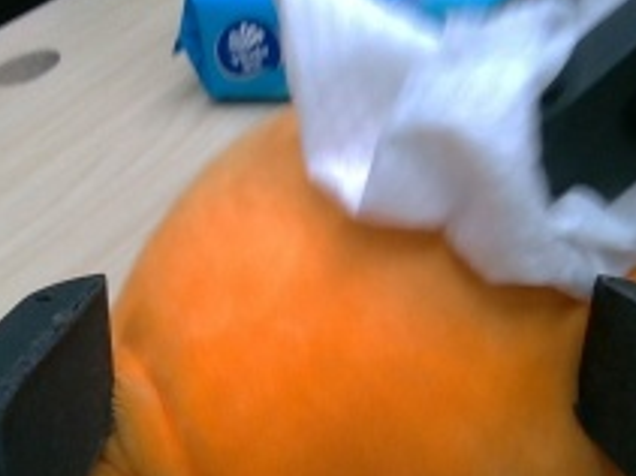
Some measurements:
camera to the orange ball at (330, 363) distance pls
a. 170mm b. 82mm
b.
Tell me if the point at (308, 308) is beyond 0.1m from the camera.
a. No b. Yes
a.
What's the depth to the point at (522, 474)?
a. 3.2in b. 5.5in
a.
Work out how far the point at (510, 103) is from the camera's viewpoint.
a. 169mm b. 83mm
b.
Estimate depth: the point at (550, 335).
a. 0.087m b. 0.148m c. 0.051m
a.
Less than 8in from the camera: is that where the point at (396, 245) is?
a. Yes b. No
a.
